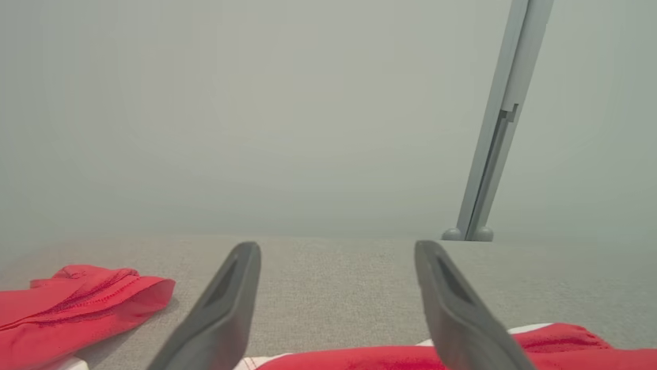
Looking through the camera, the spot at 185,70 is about 658 millimeters away.
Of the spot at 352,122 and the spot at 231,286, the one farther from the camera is the spot at 352,122.
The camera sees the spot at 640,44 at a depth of 688 millimeters.
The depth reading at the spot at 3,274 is 425 millimeters.
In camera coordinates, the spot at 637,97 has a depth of 724 millimeters.
